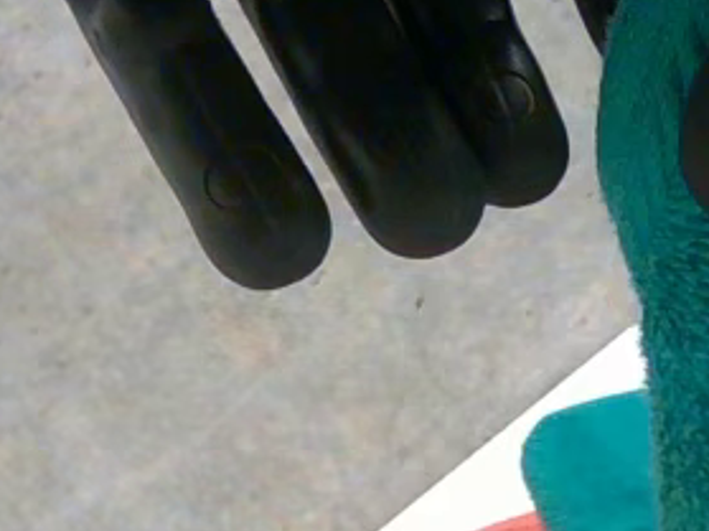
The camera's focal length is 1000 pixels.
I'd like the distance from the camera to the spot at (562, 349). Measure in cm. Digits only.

64.7

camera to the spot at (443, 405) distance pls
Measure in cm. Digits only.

64.5

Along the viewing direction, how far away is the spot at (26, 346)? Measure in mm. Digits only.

629

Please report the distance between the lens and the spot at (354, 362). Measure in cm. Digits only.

64.0

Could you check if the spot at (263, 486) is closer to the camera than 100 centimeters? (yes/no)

Yes.

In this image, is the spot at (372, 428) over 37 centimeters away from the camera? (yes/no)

Yes.

